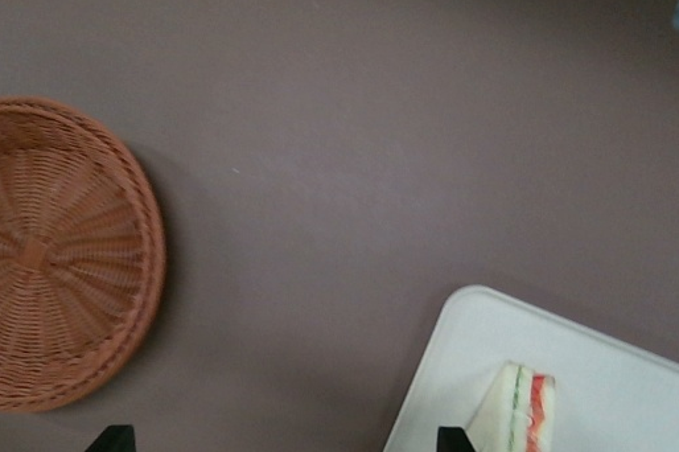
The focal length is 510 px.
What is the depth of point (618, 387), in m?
0.483
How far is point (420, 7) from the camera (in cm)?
49.8
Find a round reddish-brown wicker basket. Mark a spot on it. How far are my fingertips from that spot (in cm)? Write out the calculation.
Where the fingertips would meet: pixel (290, 432), depth ≈ 16.3 cm
Round reddish-brown wicker basket: pixel (32, 231), depth ≈ 51.3 cm
Forward = object depth - fingertip depth = 51.3 - 16.3 = 35.0 cm
Right of the fingertips ≈ -28.6 cm
Down from the fingertips ≈ -8.9 cm
Straight-line distance = sqrt(forward^2 + right^2 + down^2) = sqrt(35.0^2 + (-28.6)^2 + (-8.9)^2) = 46.1 cm
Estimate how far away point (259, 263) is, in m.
0.509
